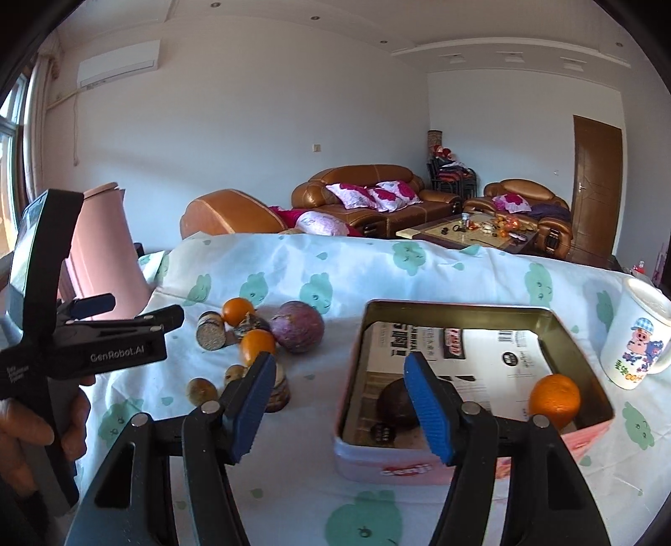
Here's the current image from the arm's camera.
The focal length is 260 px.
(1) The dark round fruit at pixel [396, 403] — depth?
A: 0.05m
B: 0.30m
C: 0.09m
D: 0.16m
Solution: D
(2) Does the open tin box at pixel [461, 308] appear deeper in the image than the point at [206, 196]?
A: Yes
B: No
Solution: B
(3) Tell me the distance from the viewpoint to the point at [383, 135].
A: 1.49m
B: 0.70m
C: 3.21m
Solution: C
